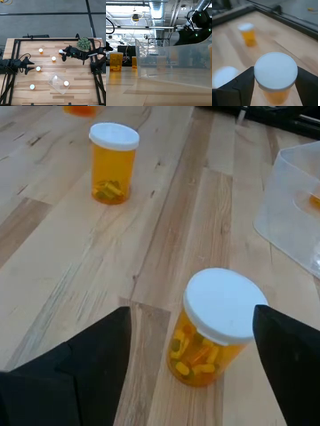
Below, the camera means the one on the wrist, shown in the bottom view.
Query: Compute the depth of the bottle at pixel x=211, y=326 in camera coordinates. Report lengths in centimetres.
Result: That's 14.0 cm.
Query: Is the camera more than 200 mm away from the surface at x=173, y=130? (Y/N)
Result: Y.
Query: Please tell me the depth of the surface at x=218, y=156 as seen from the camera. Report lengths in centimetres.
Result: I'd estimate 44.8 cm.
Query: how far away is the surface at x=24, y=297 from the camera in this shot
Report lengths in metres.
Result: 0.209 m, roughly.
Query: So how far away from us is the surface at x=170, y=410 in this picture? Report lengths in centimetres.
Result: Depth: 17.4 cm.
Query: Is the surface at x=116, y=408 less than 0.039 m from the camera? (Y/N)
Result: N.
